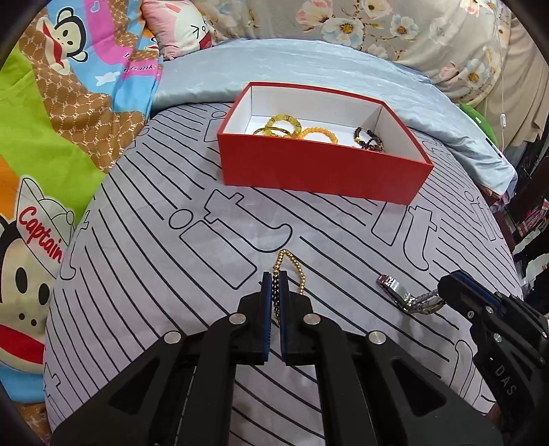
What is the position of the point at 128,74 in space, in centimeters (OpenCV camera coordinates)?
(-36.7, -37.3, 33.3)

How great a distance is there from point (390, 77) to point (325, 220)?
81.9cm

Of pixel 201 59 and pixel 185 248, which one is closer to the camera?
pixel 185 248

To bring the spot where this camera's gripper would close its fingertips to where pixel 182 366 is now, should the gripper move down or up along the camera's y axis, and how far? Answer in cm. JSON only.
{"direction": "down", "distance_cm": 1.8}

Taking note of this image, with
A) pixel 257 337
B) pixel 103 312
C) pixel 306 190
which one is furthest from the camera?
pixel 306 190

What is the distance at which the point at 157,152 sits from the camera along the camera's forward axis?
26.2cm

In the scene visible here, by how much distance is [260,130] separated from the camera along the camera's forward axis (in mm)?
281

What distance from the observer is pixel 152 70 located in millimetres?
361

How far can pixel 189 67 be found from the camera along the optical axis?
45.0 centimetres

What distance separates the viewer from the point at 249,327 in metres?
0.077

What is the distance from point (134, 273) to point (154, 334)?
0.060 metres

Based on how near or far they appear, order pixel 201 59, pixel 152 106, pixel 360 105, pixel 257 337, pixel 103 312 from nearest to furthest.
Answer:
pixel 257 337
pixel 103 312
pixel 360 105
pixel 152 106
pixel 201 59

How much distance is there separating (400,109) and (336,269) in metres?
0.400

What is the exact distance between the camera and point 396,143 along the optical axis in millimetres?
256

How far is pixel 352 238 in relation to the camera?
0.643ft

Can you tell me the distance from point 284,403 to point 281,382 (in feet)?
0.061

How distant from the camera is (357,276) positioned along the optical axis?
174 mm

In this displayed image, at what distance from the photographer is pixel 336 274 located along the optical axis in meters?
0.174

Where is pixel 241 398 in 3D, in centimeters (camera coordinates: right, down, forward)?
(-2.4, 12.7, 11.2)

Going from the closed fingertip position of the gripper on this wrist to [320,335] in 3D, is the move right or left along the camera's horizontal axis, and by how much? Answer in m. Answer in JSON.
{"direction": "right", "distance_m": 0.017}

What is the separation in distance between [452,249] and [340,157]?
184mm

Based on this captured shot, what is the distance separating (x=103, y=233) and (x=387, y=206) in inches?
12.88

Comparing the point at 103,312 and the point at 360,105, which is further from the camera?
the point at 360,105

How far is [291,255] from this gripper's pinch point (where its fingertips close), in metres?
0.054

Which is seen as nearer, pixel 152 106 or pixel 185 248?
pixel 185 248

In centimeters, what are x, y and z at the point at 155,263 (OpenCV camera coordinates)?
(-10.8, 3.7, 16.8)

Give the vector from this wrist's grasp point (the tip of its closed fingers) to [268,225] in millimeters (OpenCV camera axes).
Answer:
(-6, -33, 69)
